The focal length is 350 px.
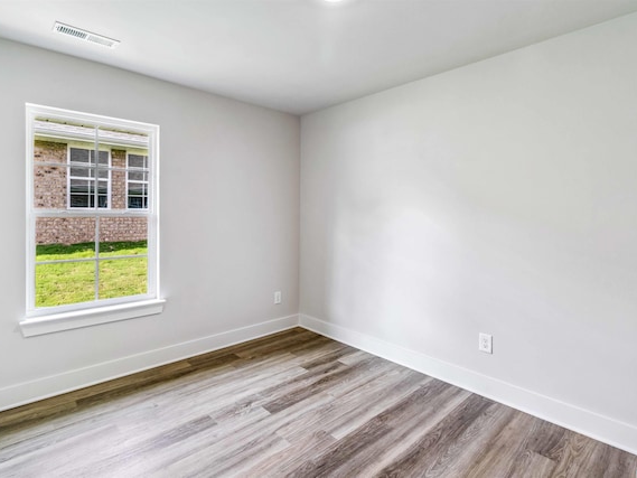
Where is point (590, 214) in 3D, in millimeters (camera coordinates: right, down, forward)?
(1653, -149, 2177)

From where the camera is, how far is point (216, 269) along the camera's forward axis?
3363 millimetres

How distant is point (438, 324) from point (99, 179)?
2985 millimetres

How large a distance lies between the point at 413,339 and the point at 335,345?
0.85 meters

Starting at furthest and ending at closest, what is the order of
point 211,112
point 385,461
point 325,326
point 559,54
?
point 325,326 > point 211,112 > point 559,54 > point 385,461

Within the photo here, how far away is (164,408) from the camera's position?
2346 mm

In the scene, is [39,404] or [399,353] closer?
[39,404]

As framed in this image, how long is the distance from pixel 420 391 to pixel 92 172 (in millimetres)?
3064

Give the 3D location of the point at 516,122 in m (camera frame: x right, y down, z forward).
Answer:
(1.37, -0.80, 2.45)

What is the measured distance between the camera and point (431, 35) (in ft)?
7.32

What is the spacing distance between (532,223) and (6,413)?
3725 millimetres

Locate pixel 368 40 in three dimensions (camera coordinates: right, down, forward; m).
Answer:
(0.33, -1.30, 2.30)

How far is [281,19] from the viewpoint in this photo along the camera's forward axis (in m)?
2.04

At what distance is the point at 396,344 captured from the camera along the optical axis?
10.4ft

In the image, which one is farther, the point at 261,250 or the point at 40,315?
the point at 261,250

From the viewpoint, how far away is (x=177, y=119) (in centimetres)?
303

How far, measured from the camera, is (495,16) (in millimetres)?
2021

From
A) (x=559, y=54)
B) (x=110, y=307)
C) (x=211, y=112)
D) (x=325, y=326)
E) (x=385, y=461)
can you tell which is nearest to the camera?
(x=385, y=461)

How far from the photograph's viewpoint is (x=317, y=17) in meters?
2.02

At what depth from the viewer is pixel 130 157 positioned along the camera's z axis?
2.88 meters

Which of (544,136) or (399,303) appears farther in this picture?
(399,303)

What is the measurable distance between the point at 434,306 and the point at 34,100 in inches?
132

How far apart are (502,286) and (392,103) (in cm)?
180
